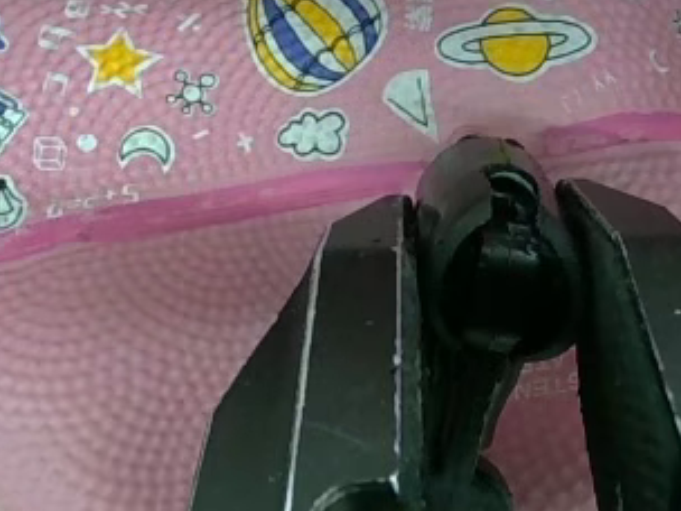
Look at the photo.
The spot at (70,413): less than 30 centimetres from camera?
yes
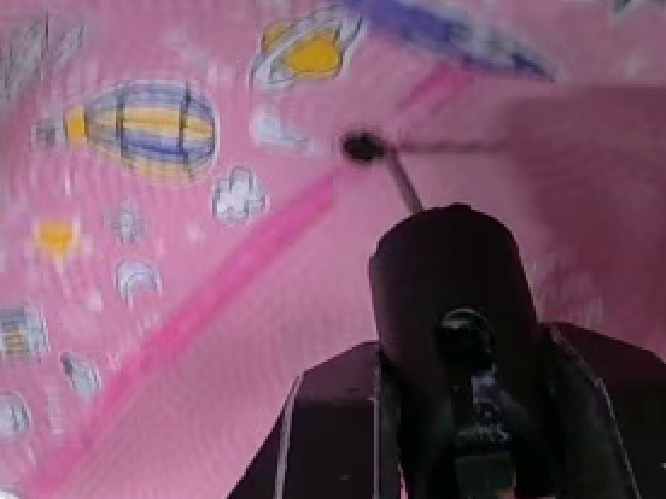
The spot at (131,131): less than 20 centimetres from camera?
yes
